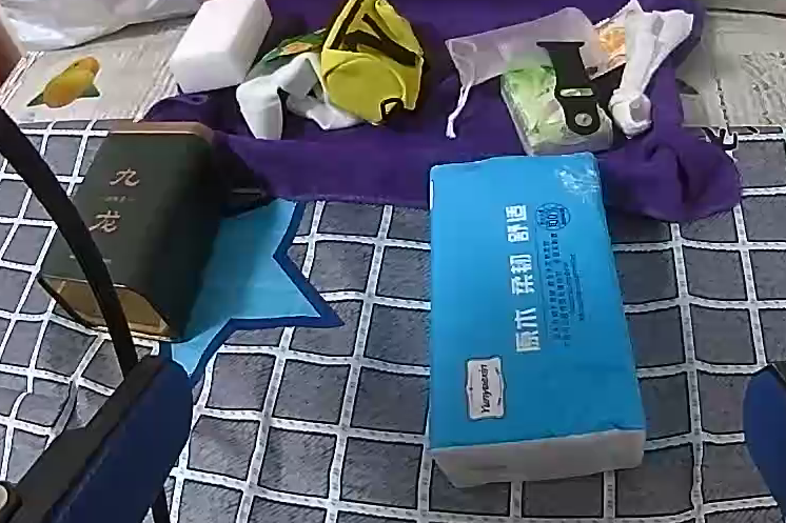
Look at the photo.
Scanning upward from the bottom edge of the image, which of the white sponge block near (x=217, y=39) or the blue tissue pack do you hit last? the white sponge block
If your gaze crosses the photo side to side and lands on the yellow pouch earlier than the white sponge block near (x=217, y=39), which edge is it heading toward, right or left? left
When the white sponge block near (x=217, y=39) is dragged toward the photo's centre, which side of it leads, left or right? right
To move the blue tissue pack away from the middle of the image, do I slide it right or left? right
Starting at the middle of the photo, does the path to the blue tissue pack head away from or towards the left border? away from
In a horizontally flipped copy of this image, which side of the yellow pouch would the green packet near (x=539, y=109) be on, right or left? left
